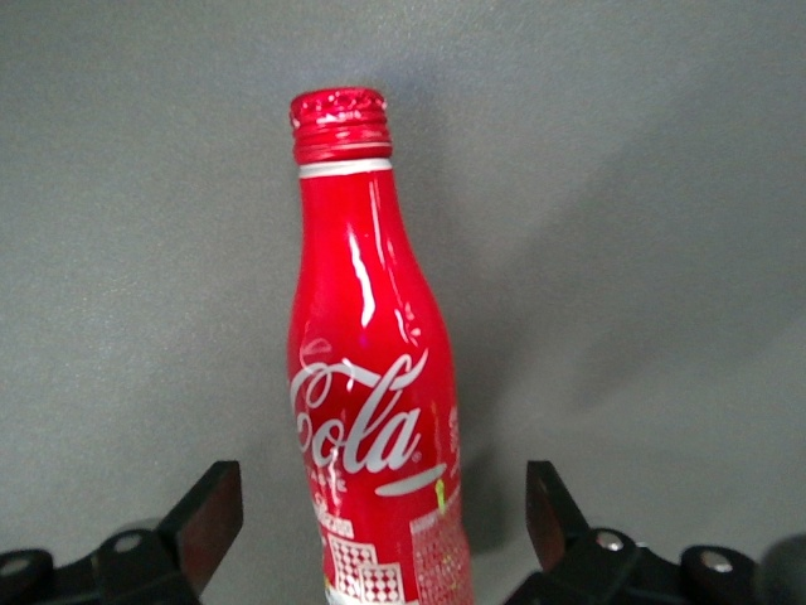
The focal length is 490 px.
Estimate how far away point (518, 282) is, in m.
0.176
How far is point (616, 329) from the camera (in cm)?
18.1
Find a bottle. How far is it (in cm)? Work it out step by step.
Position in the image: (370, 364)
Edge pixels: (288, 356), (447, 342)
Size in pixels = √((447 - 288)² + (356 - 342)²) = 160 px
True size ≈ 4.3 cm
Distance from the camera = focal length × true size / size in pixels = 490 × 4.3 / 160 = 13.2 cm
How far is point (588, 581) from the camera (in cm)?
8.2
